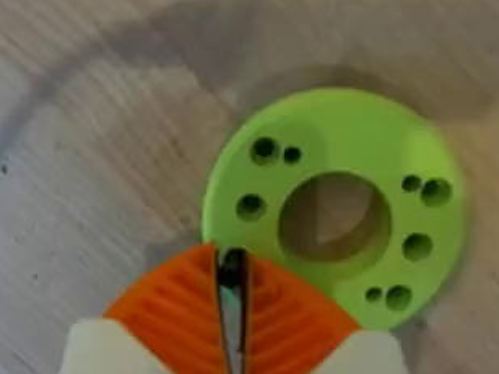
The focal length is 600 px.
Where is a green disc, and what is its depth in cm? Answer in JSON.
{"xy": [334, 129], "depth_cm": 18.9}
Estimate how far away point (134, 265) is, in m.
0.224
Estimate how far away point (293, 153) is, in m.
0.195
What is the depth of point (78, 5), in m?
0.196
